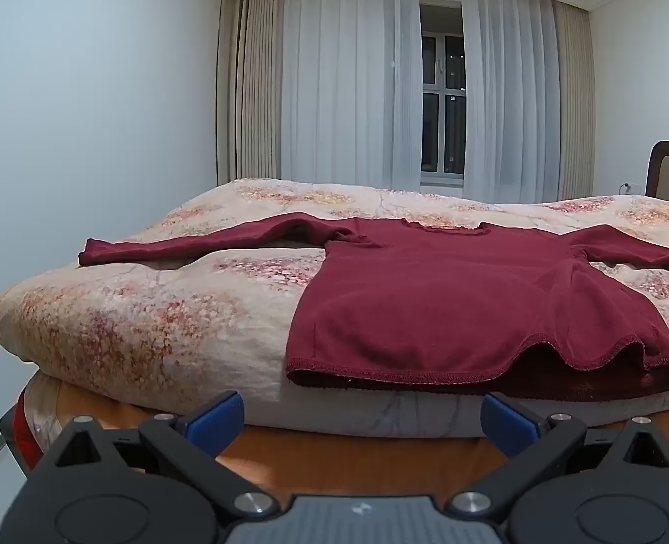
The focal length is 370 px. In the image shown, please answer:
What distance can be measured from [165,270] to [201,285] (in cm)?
10.3

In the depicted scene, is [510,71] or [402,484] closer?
[402,484]

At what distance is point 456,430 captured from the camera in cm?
26.4

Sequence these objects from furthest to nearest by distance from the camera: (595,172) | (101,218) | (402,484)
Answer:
(595,172) → (101,218) → (402,484)

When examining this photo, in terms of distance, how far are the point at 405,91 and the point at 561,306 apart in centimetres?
286.3

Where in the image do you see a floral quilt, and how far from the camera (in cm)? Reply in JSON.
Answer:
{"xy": [133, 328], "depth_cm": 31.3}

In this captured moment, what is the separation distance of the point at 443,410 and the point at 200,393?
20.0 cm

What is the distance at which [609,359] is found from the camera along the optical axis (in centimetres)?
23.6

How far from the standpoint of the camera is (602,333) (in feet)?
0.861

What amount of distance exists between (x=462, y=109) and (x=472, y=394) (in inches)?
146.92

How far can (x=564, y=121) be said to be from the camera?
100.80 inches

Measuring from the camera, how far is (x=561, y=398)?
0.801 feet

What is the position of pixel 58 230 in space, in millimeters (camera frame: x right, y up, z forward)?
(-1194, 207, 1274)

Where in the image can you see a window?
(438, 87)

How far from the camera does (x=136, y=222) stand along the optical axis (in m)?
1.874

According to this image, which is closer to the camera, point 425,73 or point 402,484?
point 402,484

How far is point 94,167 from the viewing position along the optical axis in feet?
4.877

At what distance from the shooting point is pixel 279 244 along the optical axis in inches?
20.90

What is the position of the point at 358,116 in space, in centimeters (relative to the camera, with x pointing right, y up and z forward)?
(17.5, 125.2, 280.9)
